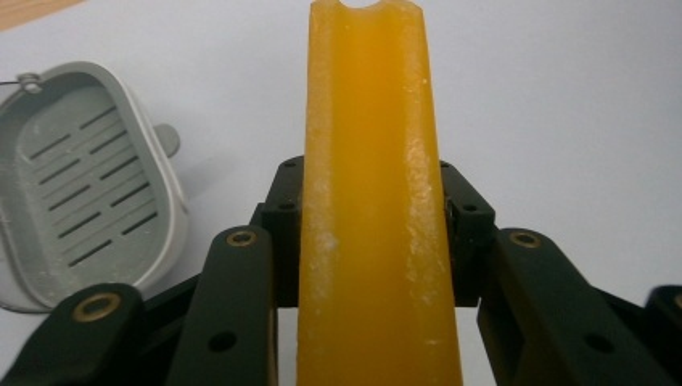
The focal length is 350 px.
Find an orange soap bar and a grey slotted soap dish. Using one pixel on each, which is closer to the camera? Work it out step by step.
Orange soap bar: at (377, 327), depth ≈ 6.8 cm
Grey slotted soap dish: at (94, 213), depth ≈ 17.7 cm
Compare the depths: 6.8 < 17.7
Answer: orange soap bar
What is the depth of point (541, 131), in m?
0.262
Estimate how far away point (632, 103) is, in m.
0.280
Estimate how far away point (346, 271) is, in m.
0.072
